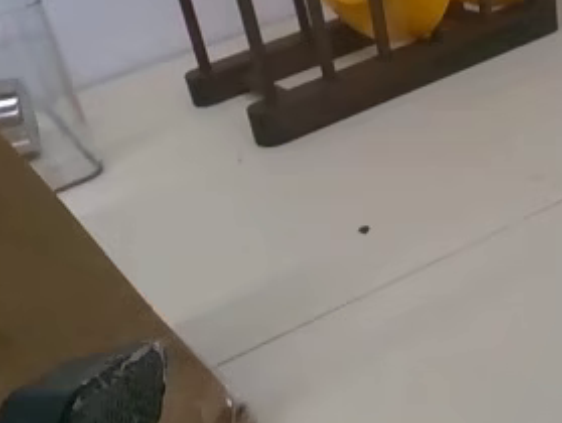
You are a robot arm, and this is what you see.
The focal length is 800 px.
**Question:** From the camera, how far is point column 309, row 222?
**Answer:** approx. 34.4cm

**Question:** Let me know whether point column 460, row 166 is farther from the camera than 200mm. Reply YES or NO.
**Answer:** YES

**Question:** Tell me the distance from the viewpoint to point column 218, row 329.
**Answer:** approx. 29.2cm

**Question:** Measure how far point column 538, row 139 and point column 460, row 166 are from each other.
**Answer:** approx. 3.9cm

